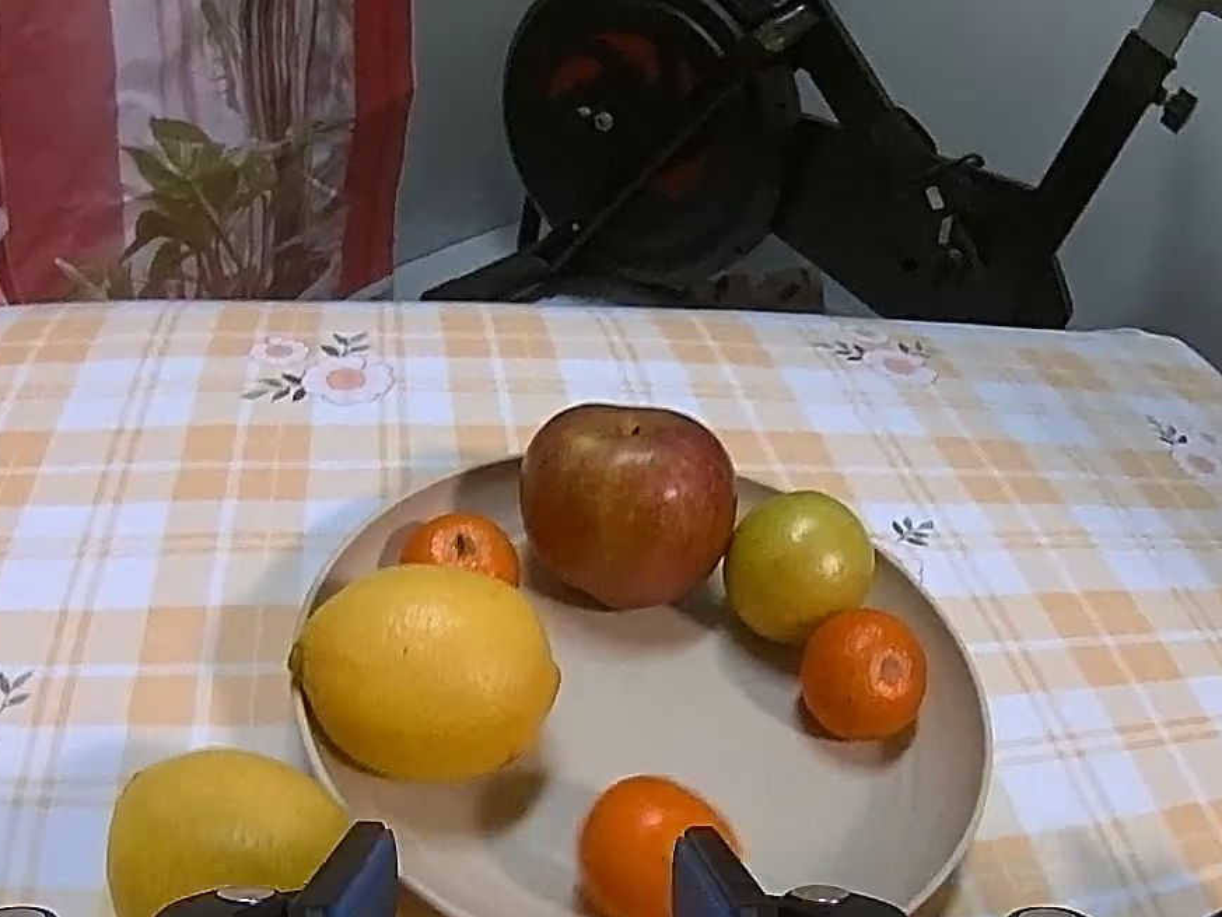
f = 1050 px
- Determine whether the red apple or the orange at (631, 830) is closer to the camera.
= orange
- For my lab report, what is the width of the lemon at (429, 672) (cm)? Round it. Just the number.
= 6
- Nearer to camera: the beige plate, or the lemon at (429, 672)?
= lemon
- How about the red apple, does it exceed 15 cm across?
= No.
